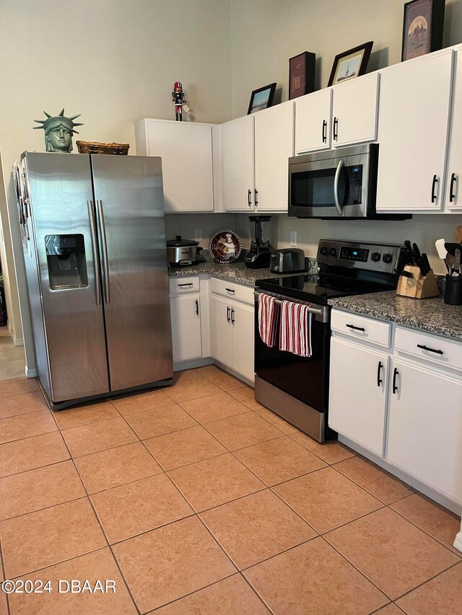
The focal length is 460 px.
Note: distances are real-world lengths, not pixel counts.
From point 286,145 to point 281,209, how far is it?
0.45m

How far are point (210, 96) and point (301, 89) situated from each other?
1361mm

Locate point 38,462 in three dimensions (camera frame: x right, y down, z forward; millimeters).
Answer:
(-1113, 898, 2674)

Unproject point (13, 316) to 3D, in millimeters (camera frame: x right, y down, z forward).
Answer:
(-2350, 101, 4992)

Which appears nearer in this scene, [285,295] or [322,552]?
[322,552]

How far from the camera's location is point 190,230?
14.6ft

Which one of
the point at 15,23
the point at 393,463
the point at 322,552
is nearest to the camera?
the point at 322,552

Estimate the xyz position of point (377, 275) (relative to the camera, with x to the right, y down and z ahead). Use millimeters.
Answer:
(926, -206, 2930)

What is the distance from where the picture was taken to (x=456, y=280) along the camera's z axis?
89.0 inches

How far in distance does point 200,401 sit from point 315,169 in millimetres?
1840

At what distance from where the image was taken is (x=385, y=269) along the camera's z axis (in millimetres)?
2859

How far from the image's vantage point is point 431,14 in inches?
93.0

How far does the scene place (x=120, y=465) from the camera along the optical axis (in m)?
2.62

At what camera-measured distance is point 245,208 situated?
12.7ft

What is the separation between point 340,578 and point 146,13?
171 inches

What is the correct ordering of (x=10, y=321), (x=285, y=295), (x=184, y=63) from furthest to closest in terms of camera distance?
(x=10, y=321)
(x=184, y=63)
(x=285, y=295)

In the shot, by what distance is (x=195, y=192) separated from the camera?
4.07 metres

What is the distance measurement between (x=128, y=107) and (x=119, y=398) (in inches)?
98.2

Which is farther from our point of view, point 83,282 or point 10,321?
point 10,321

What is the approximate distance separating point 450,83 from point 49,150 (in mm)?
2575

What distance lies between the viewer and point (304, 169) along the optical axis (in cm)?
309

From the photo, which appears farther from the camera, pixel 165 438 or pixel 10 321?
pixel 10 321

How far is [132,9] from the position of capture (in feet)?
12.8
